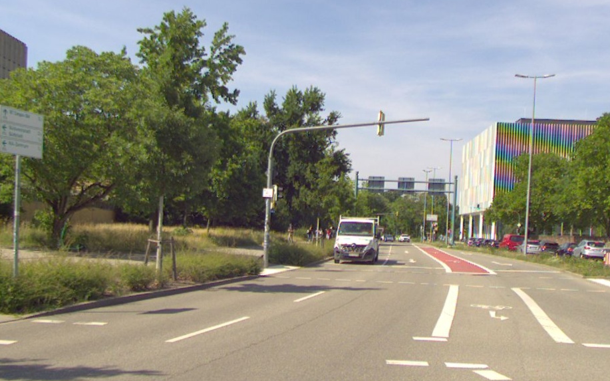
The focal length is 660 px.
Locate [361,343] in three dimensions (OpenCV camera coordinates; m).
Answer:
(0.75, 1.99, 8.84)

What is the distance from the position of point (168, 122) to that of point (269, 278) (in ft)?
22.1

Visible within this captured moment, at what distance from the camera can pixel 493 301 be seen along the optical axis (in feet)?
50.8

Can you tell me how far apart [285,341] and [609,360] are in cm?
406

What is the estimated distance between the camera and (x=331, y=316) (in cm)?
1178

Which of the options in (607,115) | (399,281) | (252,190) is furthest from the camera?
(607,115)

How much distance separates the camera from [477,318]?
11994 mm

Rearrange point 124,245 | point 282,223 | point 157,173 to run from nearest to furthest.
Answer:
1. point 157,173
2. point 124,245
3. point 282,223

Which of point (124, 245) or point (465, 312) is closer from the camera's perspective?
point (465, 312)

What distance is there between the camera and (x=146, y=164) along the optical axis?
16.0 metres

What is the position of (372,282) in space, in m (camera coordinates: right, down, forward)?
(2.06, 2.75, 20.39)

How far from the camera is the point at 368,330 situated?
403 inches

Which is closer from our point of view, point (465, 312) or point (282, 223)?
point (465, 312)

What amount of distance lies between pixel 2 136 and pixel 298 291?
8.34 metres

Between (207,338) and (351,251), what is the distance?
2334 centimetres

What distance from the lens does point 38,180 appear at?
27.9 m

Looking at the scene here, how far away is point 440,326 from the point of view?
431 inches

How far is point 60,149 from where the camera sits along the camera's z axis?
23510 millimetres

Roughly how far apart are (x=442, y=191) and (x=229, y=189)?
37823 millimetres

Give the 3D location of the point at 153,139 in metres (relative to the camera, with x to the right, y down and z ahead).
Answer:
(-3.78, -1.20, 16.46)

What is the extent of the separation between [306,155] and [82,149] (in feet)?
188

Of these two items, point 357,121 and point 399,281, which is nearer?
point 399,281

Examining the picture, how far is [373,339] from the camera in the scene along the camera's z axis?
9.32 m
